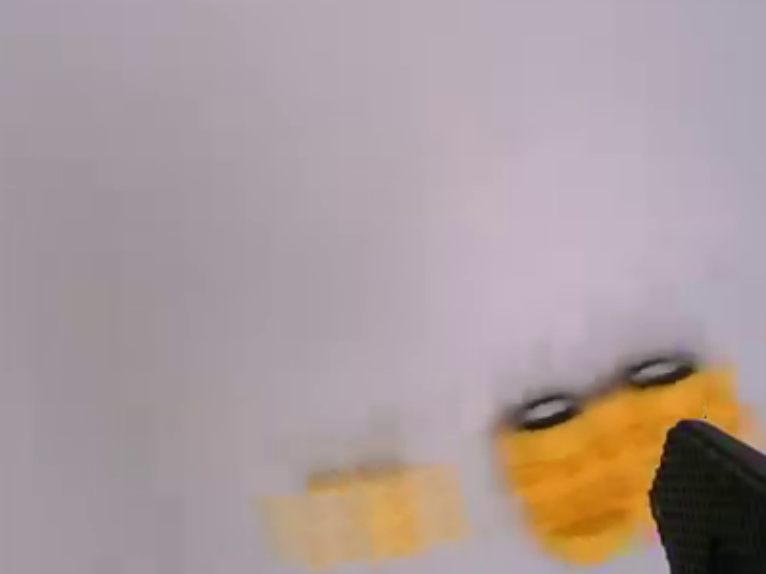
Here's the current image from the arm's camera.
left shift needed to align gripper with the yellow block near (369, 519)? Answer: No
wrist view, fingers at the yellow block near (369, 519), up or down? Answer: Down
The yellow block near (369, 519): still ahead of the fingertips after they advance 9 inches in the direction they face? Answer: No
